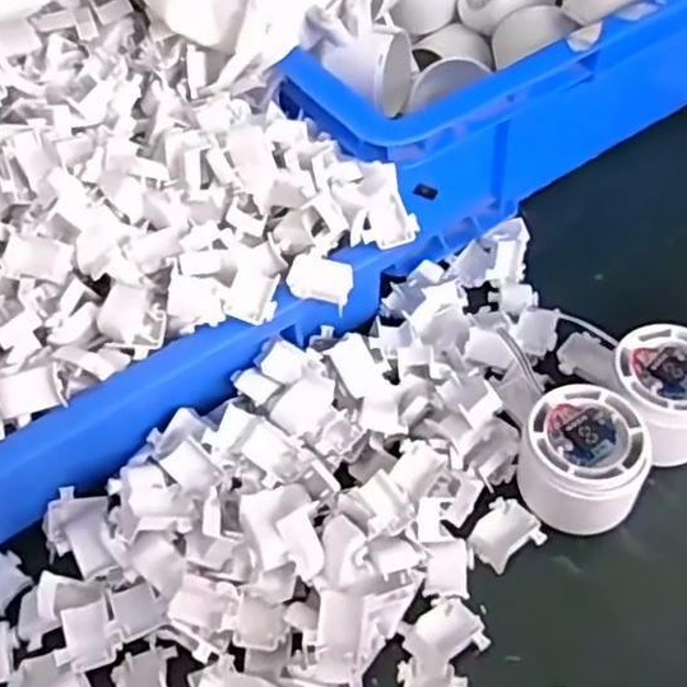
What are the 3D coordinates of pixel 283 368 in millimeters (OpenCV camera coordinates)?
(-32, 13, 425)

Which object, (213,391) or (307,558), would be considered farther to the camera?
(213,391)

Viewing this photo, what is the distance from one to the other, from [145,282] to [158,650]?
17.3 cm

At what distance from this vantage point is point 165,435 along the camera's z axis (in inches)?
16.28

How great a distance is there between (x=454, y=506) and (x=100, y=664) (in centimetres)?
17.9

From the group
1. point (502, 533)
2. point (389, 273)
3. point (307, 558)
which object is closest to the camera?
point (307, 558)

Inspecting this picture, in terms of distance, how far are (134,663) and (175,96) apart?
296 millimetres

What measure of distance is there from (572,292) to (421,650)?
0.784 ft

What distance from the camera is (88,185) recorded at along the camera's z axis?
418 millimetres

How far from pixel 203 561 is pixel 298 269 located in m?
0.147

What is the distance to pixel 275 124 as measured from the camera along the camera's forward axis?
435 millimetres

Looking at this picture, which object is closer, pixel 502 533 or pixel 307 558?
pixel 307 558

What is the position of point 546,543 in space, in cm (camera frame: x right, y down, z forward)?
(9.9, 9.7, 40.0)

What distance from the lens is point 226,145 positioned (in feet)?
1.333

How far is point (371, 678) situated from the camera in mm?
370

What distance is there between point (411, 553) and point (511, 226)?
0.793 feet

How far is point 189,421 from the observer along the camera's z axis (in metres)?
0.416

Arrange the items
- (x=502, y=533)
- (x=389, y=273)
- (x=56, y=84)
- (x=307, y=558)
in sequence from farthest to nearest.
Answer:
(x=389, y=273) > (x=56, y=84) > (x=502, y=533) > (x=307, y=558)

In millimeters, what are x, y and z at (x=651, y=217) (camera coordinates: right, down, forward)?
(207, -85, 536)

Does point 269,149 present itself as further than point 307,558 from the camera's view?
Yes

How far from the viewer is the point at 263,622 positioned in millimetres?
372

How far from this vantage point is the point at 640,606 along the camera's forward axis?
0.384 m

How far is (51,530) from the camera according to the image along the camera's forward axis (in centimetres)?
40.6
